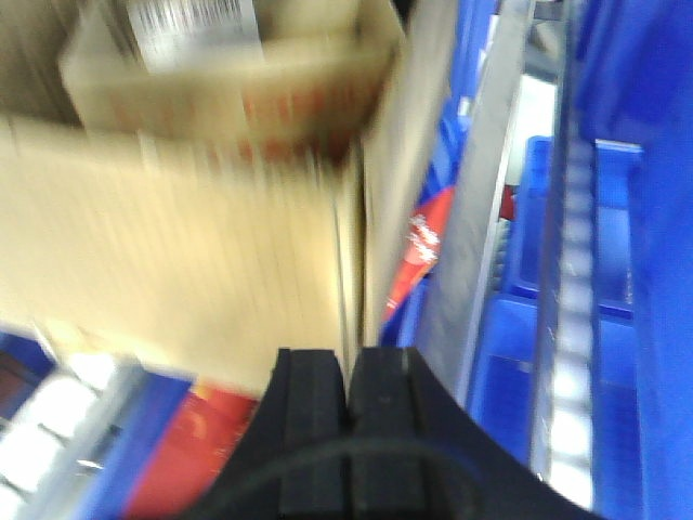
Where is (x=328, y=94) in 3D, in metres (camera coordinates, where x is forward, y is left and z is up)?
(0.277, 0.009, 0.076)

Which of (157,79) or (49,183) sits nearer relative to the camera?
(49,183)

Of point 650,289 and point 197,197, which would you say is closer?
point 197,197

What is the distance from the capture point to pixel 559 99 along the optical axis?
19.69 inches

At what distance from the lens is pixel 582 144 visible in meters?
0.468

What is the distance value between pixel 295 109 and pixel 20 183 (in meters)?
0.132

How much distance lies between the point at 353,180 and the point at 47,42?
0.776 ft

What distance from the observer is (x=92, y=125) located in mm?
280

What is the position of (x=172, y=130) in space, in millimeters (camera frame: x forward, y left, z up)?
(277, 89, 58)

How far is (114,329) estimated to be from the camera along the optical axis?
0.300m

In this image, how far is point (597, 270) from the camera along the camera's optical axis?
1.304 feet

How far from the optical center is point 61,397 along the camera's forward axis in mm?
359

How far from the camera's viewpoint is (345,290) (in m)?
0.221

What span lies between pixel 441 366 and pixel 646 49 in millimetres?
315

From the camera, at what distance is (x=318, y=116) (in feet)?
0.947

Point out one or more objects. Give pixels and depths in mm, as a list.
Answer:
- red-printed box (238, 87): 268 mm

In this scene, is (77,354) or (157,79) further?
(77,354)

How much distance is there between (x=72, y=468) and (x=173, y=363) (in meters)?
0.107
